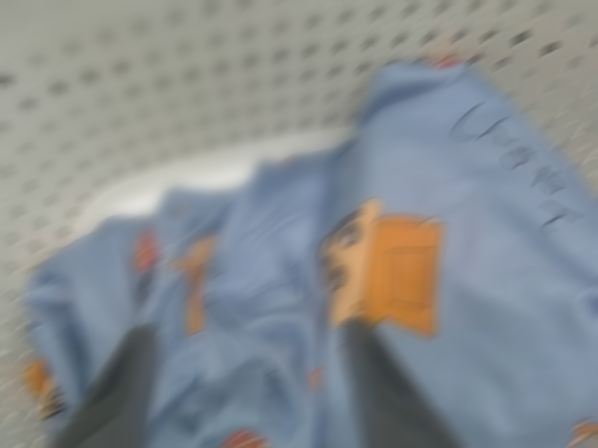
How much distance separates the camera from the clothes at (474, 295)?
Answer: 16.7 centimeters.
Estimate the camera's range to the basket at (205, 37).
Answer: 17.4 centimeters.
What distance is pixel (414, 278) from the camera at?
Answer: 17.5 centimeters.
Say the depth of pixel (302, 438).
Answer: 16.2 centimeters.
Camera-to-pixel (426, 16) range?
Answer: 19.1 centimeters.
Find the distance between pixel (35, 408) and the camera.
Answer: 17.8 centimeters.
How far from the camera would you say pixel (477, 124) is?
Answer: 19.8 centimeters.
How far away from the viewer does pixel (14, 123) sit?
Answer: 16.0 centimeters.
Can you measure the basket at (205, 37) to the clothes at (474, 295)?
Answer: 13.1 centimeters.
